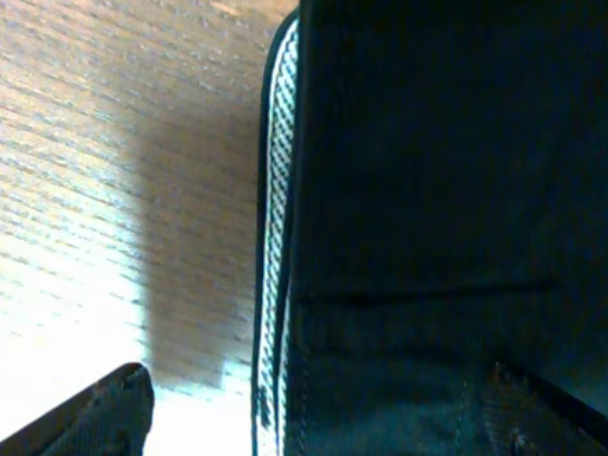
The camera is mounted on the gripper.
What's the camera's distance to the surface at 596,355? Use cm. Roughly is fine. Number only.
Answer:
12
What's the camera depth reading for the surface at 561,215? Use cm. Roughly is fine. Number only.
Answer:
11
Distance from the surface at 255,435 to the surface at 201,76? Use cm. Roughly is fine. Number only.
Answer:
9
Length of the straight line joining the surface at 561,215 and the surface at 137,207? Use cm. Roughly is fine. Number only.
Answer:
11
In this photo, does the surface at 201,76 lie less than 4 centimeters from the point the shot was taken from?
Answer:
No
